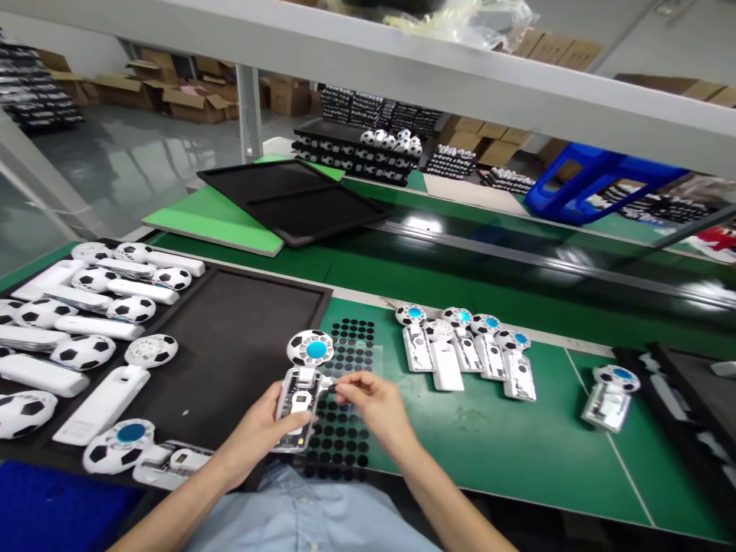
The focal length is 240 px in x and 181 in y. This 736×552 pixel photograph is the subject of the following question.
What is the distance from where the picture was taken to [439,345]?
50.2 centimetres

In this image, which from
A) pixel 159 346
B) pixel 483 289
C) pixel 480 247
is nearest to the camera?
pixel 159 346

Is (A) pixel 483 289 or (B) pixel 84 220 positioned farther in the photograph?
(A) pixel 483 289

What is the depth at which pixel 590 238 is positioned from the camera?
124.7 cm

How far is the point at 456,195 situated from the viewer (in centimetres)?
120.6

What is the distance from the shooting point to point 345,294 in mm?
557

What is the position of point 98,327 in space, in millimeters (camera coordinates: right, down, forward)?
(-439, 112, 346)

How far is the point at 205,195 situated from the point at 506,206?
4.301 feet

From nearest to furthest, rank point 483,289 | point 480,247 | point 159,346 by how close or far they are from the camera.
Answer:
point 159,346 → point 483,289 → point 480,247

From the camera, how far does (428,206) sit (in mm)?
1291

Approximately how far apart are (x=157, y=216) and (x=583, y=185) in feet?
5.356

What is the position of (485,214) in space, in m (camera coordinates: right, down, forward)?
(0.547, -0.385, 1.190)

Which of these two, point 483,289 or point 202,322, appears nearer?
point 202,322

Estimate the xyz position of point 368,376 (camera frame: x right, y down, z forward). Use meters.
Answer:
(-0.001, 0.169, 0.310)

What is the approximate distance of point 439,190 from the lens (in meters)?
1.191

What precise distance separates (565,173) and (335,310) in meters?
3.693

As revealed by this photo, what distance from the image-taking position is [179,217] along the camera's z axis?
0.591 meters

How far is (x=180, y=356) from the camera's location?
0.372 metres

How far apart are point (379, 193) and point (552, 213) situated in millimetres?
826

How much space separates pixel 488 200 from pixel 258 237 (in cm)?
114.6

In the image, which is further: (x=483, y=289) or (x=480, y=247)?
(x=480, y=247)

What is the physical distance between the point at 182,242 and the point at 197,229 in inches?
2.55

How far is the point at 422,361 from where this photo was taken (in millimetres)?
476
